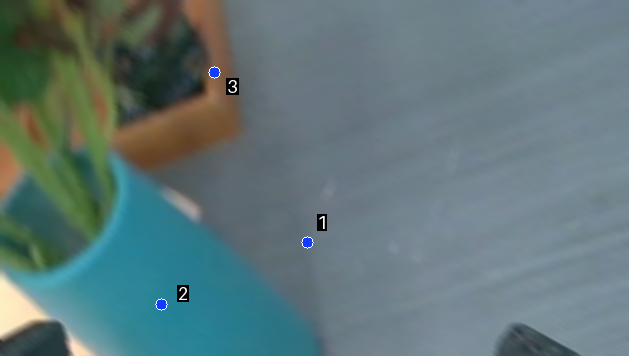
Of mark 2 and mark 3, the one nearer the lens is mark 2.
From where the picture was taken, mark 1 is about 522 mm away.
